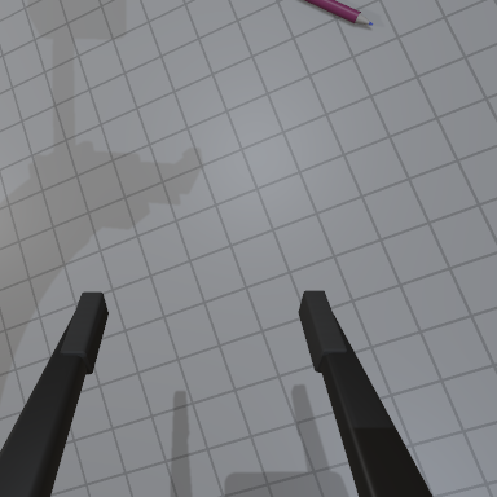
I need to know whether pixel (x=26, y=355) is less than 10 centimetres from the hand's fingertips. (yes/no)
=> No
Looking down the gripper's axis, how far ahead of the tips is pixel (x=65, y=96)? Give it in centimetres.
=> 24 centimetres
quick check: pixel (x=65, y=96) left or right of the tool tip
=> Left
